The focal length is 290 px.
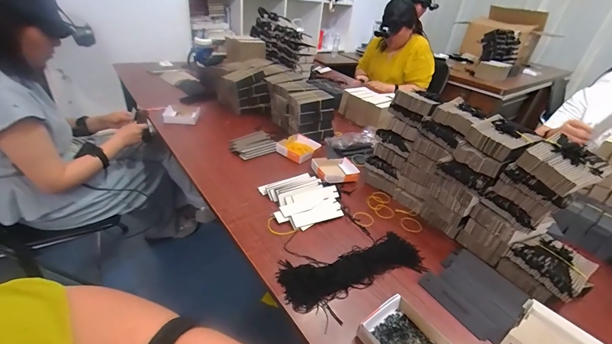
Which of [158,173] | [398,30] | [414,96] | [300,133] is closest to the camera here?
[414,96]

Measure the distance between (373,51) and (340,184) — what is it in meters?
1.39

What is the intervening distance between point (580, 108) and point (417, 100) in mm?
903

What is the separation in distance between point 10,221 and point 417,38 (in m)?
1.94

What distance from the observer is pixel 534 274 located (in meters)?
0.55

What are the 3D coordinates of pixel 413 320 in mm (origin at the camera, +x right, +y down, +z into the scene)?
(180, 248, 484)

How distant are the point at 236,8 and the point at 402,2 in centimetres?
140.8

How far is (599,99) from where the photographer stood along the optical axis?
108.6cm

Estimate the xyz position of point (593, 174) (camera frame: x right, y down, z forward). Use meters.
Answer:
(0.491, 0.004, 0.497)

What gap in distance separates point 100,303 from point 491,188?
0.67 m

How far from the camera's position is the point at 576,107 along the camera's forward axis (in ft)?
3.73

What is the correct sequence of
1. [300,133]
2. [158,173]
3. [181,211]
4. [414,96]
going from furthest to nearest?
[181,211]
[158,173]
[300,133]
[414,96]

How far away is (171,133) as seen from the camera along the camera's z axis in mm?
935

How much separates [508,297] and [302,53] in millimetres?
1206

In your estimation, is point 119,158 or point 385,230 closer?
point 385,230

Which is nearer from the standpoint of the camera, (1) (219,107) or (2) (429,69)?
(1) (219,107)

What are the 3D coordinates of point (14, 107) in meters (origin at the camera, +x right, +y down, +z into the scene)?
(-0.614, -0.135, 0.611)

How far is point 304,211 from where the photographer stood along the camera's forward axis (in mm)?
670

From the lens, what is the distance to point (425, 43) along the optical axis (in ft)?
5.56

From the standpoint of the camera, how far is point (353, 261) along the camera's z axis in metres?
0.57

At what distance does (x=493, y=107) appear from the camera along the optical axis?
201.6 cm

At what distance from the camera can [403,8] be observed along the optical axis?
1.61 meters

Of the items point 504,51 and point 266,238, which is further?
point 504,51
